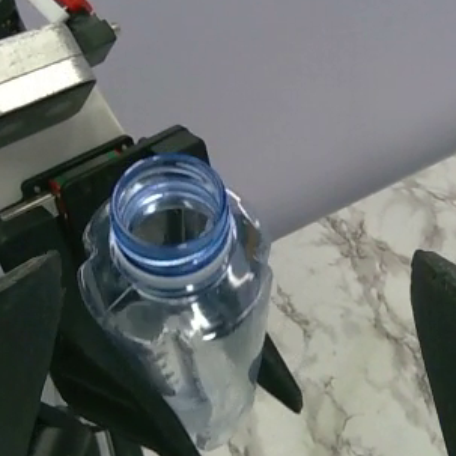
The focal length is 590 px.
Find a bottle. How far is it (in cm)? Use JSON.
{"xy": [173, 274], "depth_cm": 13.9}
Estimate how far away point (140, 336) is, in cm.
15.6
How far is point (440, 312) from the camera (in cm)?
12.2
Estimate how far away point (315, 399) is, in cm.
64.2
